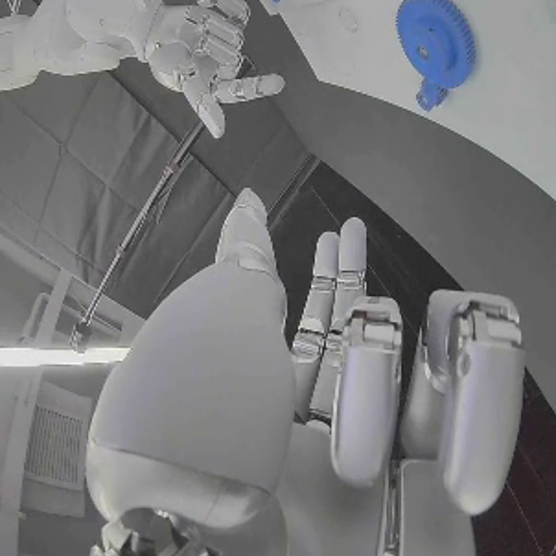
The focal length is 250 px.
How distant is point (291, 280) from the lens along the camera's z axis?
1.031 m

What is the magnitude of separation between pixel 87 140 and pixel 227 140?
0.662 metres

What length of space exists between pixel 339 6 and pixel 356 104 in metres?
0.154

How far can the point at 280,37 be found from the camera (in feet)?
1.208

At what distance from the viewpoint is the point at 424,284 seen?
2.156ft

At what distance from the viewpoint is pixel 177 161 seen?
0.679 meters

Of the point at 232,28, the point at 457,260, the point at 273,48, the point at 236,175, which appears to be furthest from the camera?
the point at 236,175

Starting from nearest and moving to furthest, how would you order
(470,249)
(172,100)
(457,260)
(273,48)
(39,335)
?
(470,249) → (457,260) → (273,48) → (172,100) → (39,335)

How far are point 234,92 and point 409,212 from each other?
33.5cm

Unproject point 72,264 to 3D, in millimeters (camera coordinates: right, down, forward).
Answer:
(-1085, -59, 1049)

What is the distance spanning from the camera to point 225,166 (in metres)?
1.196

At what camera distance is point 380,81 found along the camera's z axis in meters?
0.244

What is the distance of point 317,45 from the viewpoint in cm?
29.2

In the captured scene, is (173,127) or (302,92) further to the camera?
(173,127)

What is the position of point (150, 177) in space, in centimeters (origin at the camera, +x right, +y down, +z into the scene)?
(-60.4, -38.7, 105.6)

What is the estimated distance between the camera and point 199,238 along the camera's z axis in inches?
52.00

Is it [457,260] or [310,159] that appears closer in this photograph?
[457,260]

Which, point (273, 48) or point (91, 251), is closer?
point (273, 48)

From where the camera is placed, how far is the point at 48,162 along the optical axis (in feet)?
2.636

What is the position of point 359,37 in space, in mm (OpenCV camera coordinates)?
(89, -197, 208)

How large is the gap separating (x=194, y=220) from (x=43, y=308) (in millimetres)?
1958

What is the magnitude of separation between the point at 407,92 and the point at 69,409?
2.575 meters

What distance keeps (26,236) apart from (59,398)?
1.344m
